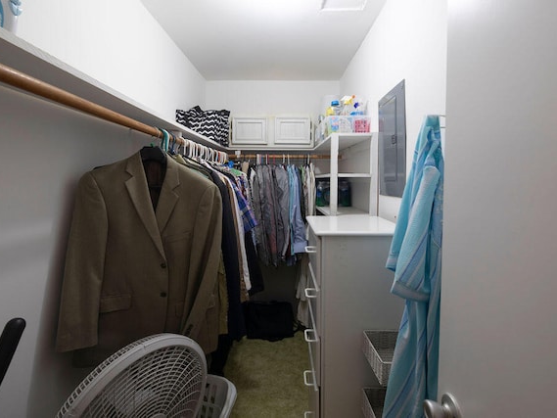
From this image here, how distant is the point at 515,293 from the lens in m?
0.38

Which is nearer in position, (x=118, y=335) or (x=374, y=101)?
(x=118, y=335)

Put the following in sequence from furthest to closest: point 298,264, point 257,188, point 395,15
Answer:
1. point 298,264
2. point 257,188
3. point 395,15

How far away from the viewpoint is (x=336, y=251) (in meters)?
1.18

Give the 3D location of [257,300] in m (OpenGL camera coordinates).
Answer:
(-0.22, -0.98, -3.02)

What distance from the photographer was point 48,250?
3.44 feet

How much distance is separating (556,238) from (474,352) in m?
0.25

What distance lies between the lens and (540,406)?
339 mm

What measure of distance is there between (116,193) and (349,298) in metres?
1.04

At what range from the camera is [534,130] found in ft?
1.16

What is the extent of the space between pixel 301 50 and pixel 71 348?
243cm

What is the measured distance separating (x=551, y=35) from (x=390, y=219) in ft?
4.69

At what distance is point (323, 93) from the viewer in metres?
3.05

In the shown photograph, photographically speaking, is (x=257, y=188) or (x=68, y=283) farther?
(x=257, y=188)

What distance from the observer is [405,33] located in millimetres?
1435

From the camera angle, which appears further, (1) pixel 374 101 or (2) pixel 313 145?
(2) pixel 313 145

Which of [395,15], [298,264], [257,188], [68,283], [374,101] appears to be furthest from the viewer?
[298,264]

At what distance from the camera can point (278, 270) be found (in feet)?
10.0

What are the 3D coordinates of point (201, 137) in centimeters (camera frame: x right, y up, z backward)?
(-53, 49, -193)

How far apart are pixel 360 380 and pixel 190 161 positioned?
4.42 ft

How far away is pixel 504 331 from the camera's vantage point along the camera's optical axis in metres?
0.40

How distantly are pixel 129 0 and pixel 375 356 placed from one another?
223cm

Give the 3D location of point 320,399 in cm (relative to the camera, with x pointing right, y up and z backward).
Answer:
(19, -85, -124)
